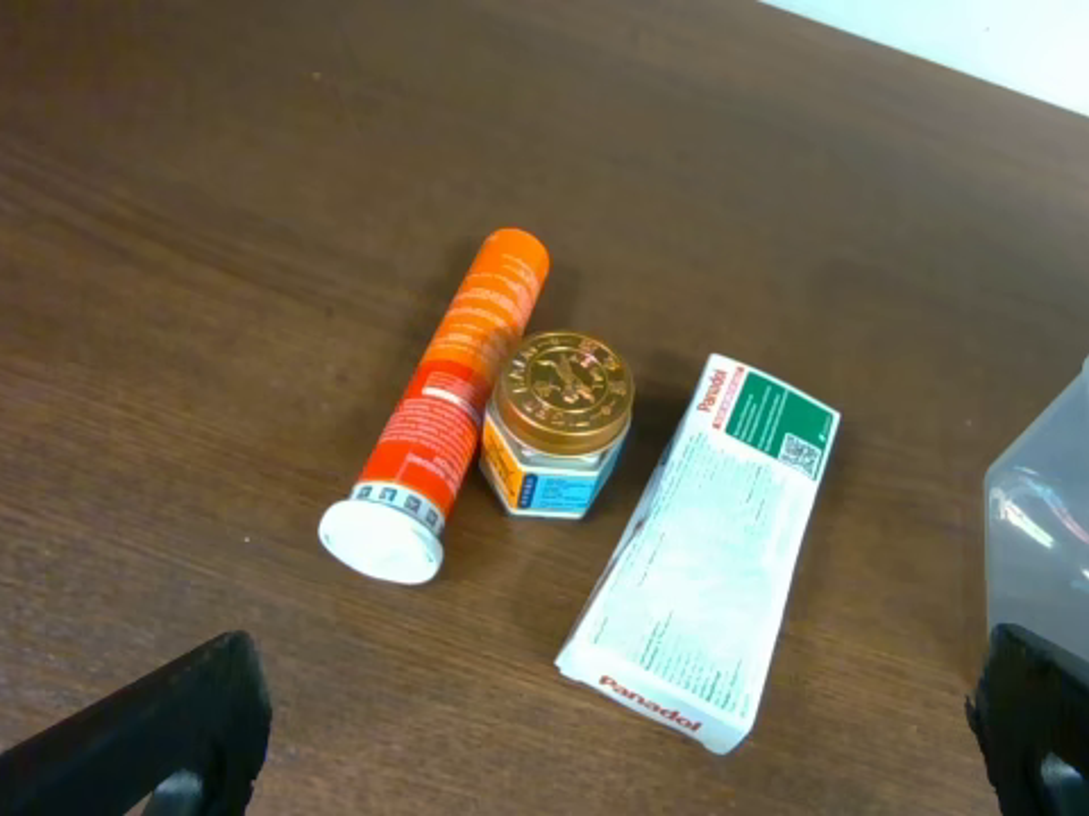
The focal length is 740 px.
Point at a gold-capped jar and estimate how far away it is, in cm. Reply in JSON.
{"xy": [559, 415], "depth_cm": 20.4}
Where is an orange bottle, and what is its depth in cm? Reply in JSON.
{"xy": [382, 524], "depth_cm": 19.7}
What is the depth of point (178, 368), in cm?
24.5
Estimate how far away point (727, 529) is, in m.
0.219
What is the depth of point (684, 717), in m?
0.196
